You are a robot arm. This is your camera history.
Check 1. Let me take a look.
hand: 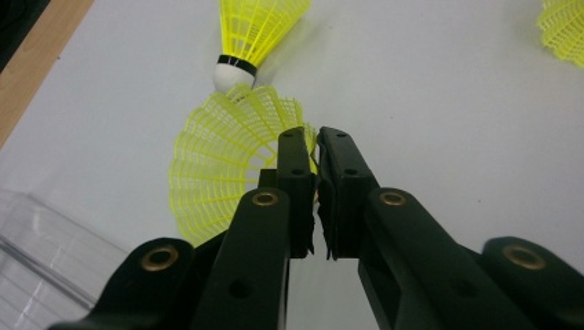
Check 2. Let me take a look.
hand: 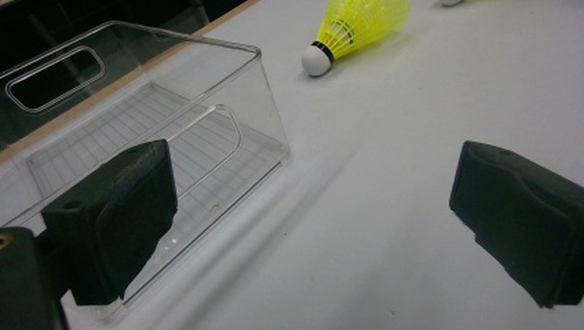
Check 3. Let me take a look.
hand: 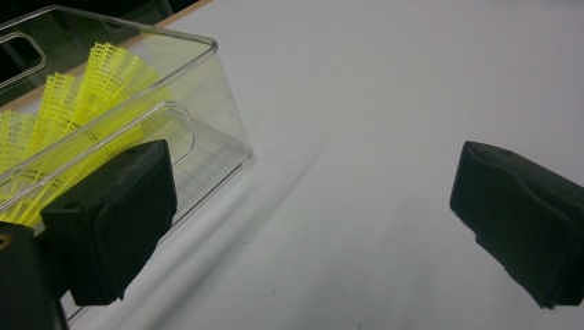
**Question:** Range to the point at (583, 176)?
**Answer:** Approx. 15.0 centimetres.

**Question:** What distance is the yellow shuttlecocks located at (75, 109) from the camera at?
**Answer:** Approx. 19.2 centimetres.

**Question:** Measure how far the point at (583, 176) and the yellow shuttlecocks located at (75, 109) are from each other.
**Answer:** Approx. 29.3 centimetres.

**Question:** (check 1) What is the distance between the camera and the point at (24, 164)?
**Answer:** Approx. 23.5 centimetres.

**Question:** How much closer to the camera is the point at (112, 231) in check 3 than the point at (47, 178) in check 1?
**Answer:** 16.3 centimetres.

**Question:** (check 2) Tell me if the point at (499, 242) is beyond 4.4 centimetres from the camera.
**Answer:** Yep.

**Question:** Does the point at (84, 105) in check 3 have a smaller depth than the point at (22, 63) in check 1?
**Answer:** Yep.

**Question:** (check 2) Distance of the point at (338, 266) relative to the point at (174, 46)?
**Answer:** Approx. 20.6 centimetres.

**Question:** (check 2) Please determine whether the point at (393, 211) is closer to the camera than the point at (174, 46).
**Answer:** Yep.

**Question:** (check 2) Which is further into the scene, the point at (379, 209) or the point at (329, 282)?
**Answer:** The point at (379, 209).

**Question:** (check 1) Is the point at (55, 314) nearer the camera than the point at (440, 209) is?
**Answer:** Nope.

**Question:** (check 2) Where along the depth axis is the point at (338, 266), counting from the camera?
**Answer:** Approx. 15.0 centimetres.

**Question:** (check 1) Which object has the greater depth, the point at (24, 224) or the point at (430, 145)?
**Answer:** The point at (24, 224).

